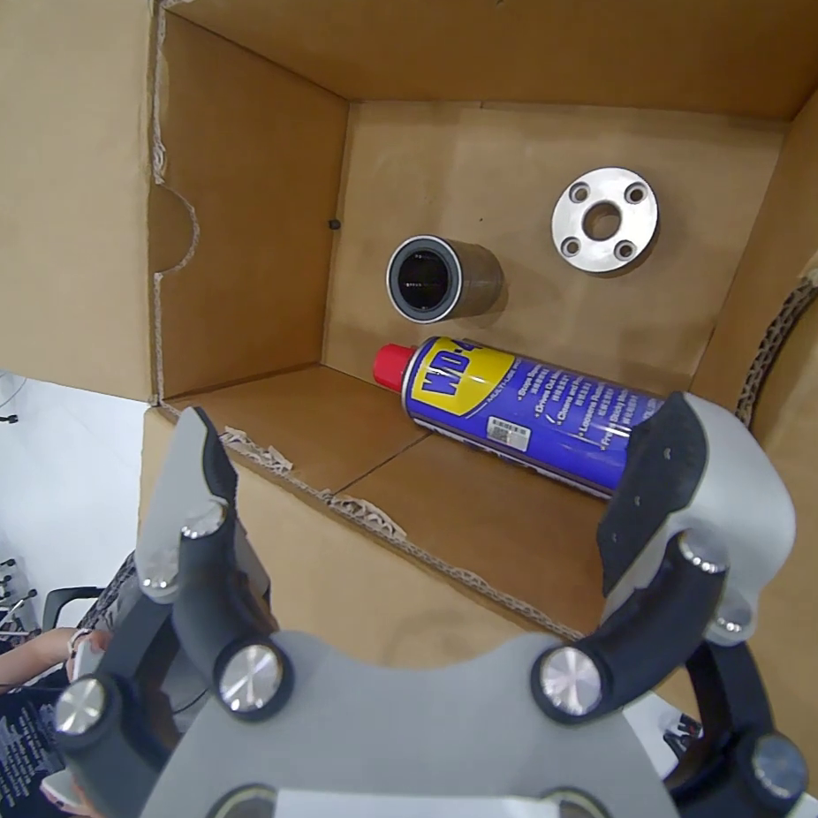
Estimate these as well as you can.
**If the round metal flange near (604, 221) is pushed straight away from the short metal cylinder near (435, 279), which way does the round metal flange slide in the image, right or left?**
right

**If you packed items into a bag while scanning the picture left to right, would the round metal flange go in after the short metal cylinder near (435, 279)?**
yes

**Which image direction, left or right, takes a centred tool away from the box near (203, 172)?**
right

